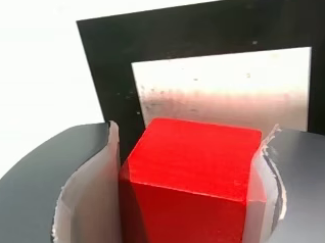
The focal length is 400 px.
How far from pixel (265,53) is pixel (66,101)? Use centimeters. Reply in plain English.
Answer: The distance of pixel (66,101) from pixel (265,53) is about 8.2 centimeters.
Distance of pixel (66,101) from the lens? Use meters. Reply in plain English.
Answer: The camera sees pixel (66,101) at a depth of 0.170 meters.
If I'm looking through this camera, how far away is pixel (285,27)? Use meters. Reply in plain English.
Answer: Pixel (285,27) appears at a camera distance of 0.136 meters.
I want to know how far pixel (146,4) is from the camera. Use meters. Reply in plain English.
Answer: Along the camera's viewing axis, pixel (146,4) is 0.141 meters out.
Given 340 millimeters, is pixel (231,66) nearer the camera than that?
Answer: yes
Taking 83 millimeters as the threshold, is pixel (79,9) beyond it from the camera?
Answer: yes
